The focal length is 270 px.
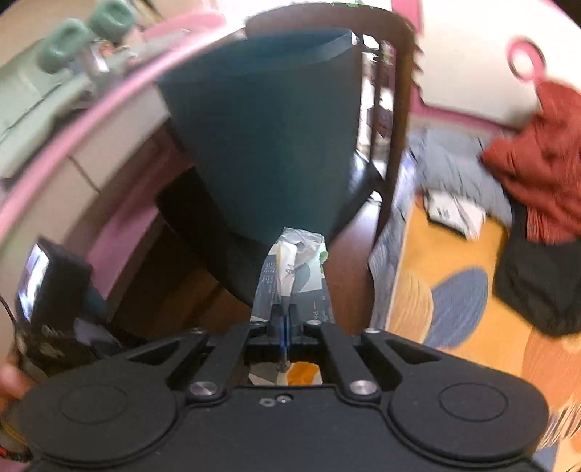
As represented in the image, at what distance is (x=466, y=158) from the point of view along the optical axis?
431mm

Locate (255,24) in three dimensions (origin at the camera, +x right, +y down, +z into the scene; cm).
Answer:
(-7.2, -52.2, 47.5)

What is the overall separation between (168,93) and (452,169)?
463 mm

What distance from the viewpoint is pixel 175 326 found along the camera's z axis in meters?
0.88

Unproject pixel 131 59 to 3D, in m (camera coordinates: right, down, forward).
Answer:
(-0.260, -0.318, 0.320)

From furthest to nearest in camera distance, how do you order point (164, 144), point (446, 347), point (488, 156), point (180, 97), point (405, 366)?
point (164, 144)
point (488, 156)
point (446, 347)
point (180, 97)
point (405, 366)

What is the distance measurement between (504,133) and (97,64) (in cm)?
83.0

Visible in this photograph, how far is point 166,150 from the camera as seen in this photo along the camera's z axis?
3.464ft

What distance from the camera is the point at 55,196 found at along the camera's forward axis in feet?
0.79

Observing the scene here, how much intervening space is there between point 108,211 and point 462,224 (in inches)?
42.43

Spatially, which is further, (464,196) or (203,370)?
(464,196)

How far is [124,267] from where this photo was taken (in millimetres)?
756

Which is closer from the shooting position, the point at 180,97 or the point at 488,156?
the point at 180,97

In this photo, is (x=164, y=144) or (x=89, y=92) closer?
(x=89, y=92)

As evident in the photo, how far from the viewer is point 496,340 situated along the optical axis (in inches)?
12.23

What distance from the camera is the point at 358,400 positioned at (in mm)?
51

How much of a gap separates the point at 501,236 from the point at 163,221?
1235mm

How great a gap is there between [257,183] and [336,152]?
97 millimetres

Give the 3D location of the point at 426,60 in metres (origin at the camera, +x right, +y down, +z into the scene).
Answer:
(0.307, -0.406, 0.424)

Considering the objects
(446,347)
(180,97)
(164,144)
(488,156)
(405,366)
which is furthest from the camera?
(164,144)

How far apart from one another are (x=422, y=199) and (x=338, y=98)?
0.32 m

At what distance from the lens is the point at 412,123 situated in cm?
55.9

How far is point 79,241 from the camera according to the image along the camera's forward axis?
0.74m
